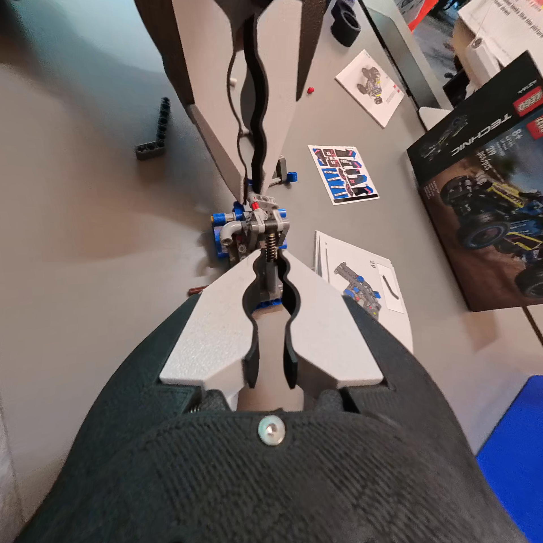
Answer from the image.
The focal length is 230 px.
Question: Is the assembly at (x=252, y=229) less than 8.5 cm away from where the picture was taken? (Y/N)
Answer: N

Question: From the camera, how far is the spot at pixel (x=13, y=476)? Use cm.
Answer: About 10.8 cm

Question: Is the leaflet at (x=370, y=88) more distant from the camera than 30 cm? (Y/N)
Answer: Y

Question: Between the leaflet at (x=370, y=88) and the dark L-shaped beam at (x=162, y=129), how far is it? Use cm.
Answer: About 35.4 cm

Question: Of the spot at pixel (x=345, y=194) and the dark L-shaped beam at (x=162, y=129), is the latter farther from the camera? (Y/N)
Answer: N

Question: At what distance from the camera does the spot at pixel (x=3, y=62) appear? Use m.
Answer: About 0.157 m

